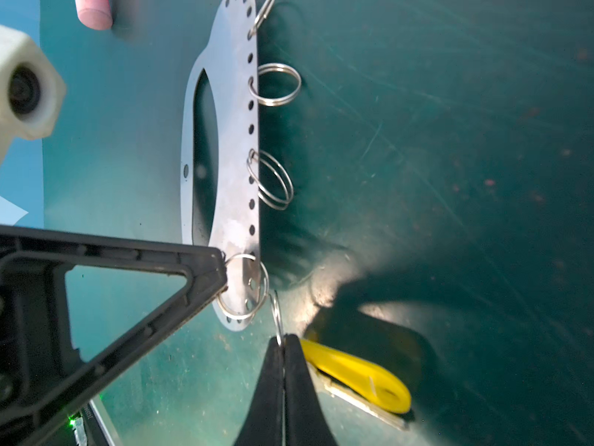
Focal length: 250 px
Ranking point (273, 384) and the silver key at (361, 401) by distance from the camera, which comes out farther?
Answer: the silver key at (361, 401)
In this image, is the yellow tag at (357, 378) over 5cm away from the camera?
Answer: yes
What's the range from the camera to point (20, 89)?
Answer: approx. 8.3cm
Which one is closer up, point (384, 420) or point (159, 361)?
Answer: point (384, 420)
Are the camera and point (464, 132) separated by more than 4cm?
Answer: yes
